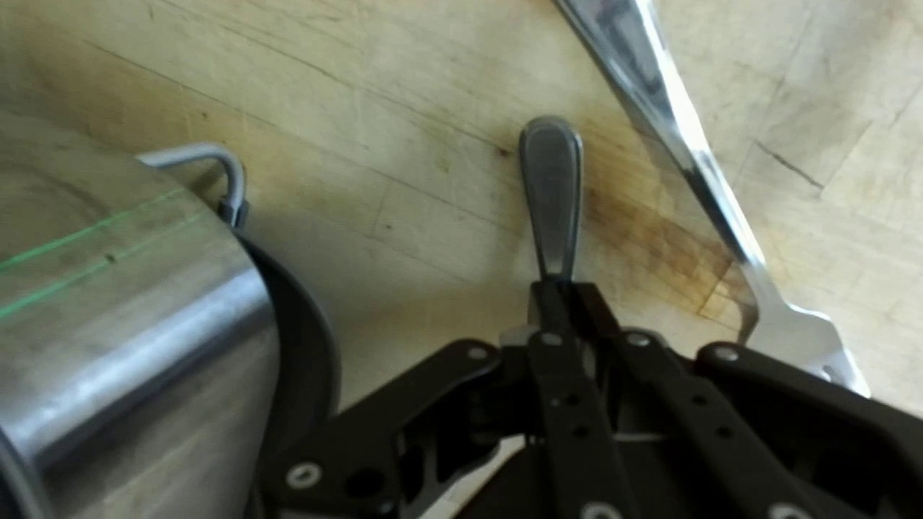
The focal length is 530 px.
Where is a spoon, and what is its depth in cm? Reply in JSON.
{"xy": [554, 194], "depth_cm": 16.3}
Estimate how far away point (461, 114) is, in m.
0.163
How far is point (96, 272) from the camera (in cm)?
9.5
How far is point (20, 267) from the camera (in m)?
0.086
